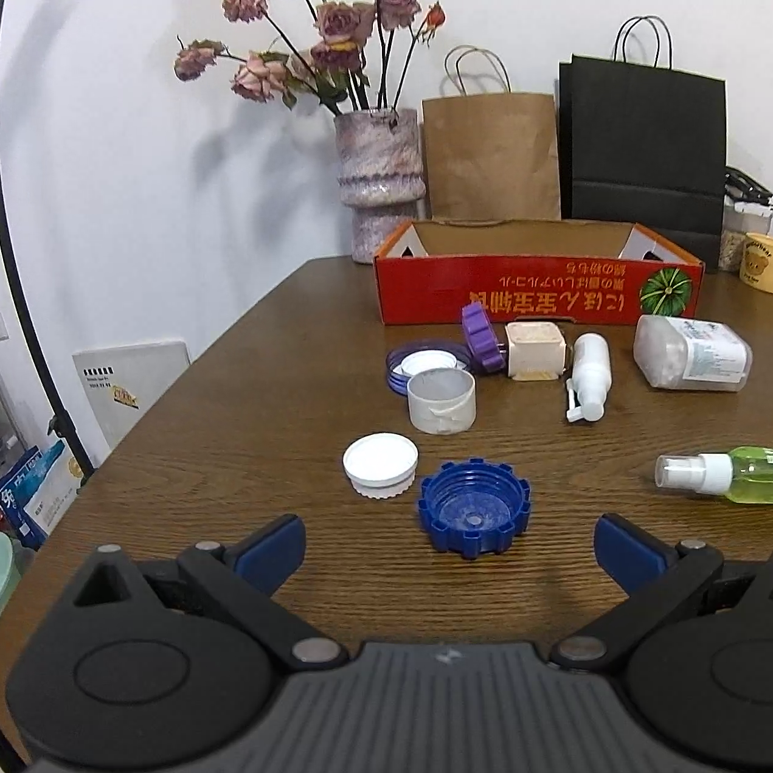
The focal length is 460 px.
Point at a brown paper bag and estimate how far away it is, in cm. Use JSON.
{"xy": [489, 146], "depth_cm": 61.3}
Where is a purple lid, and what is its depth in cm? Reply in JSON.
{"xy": [482, 341], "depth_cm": 32.7}
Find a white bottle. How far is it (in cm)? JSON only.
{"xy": [590, 382], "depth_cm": 29.7}
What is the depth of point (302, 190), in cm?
71.6
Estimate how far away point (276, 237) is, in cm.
76.4
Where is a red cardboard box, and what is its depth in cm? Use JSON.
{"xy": [590, 273], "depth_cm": 40.7}
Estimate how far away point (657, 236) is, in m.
0.51
